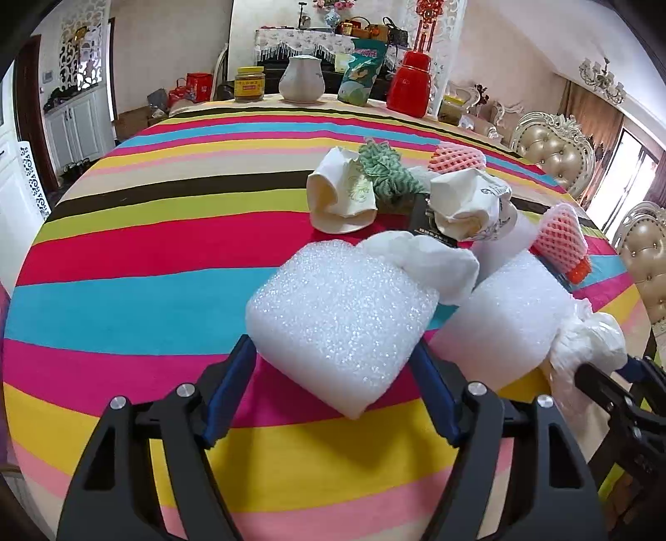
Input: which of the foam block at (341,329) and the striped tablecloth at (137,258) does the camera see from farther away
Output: The striped tablecloth is further.
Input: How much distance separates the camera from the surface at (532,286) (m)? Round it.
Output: Maybe 0.11 metres.
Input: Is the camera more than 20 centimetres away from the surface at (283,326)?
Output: no
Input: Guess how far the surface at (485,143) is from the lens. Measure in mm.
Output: About 678 millimetres from the camera.
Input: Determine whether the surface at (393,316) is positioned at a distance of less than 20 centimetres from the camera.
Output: yes
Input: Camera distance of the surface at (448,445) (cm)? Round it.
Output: Roughly 11 centimetres.
